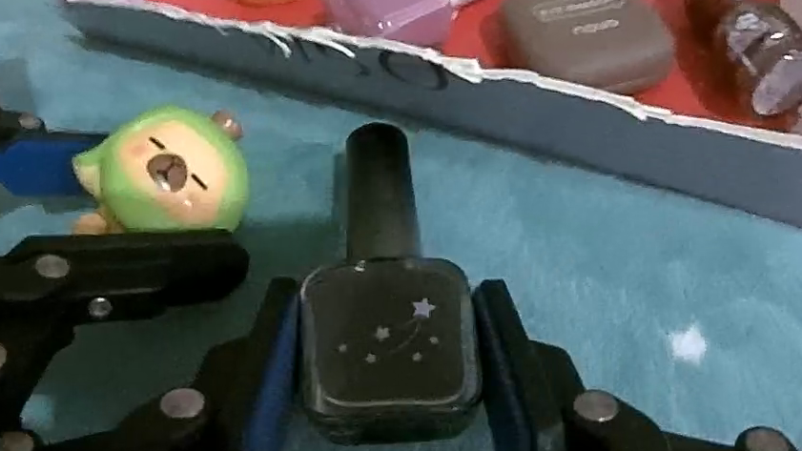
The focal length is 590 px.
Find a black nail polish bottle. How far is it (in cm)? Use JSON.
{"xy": [387, 345], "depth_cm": 10.1}
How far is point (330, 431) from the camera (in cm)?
9.7
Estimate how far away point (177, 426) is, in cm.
7.0
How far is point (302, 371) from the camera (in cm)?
10.1
